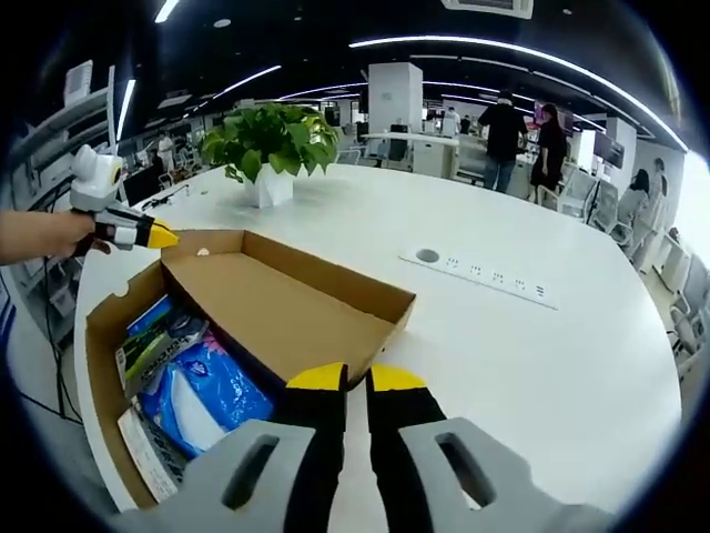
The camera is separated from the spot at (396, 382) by 3.5 inches.
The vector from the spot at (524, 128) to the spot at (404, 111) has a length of 126.6 inches.
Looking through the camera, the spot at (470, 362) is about 8.5 inches away.
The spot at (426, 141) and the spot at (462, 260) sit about 107.9 inches from each other.
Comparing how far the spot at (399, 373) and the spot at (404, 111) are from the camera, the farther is the spot at (404, 111).
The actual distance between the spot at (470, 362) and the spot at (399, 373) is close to 6.8 inches.
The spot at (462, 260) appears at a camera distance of 14.9 inches.
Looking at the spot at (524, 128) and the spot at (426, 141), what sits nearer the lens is the spot at (524, 128).
